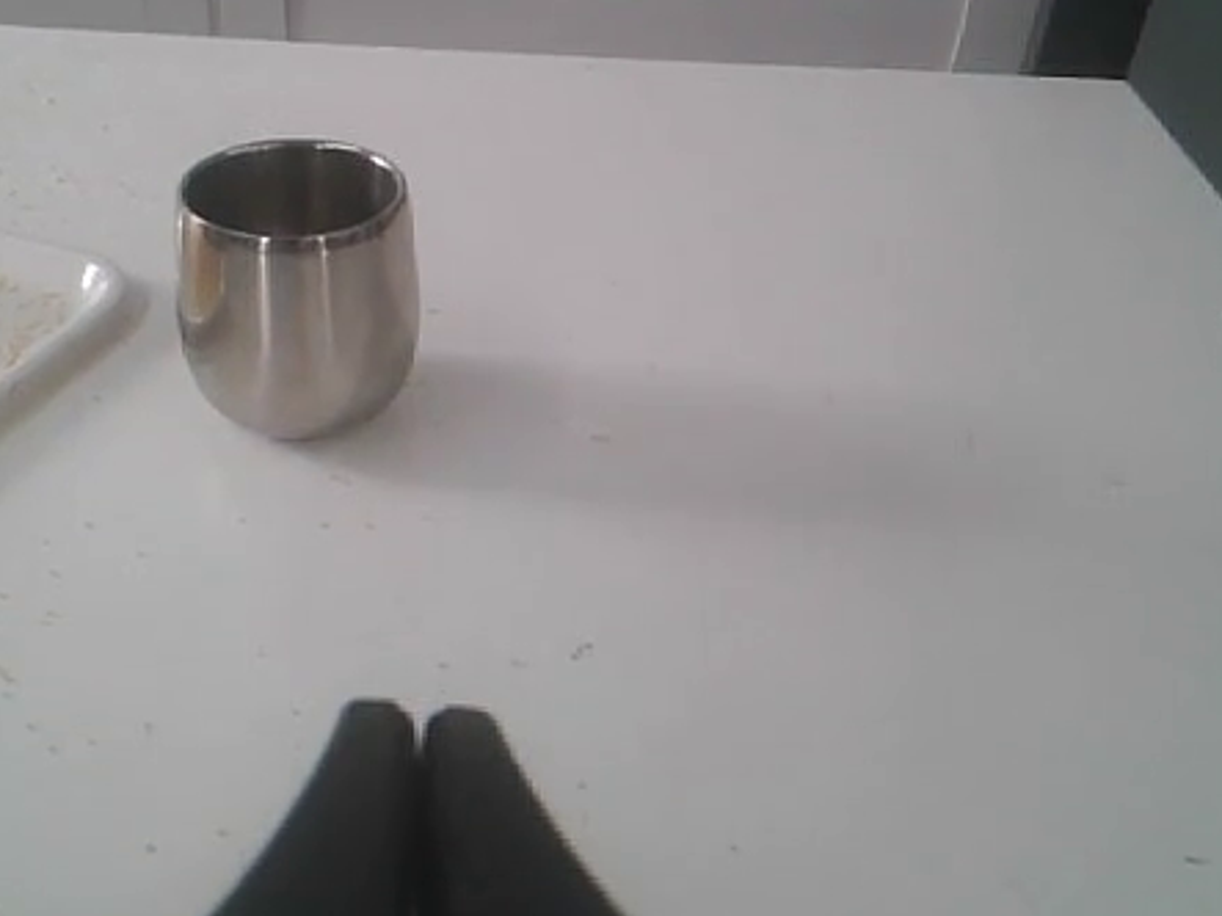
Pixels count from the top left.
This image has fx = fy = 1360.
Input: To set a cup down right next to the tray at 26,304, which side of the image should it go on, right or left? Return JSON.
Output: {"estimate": "left"}
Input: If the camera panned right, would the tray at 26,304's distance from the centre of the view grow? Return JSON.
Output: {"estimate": "yes"}
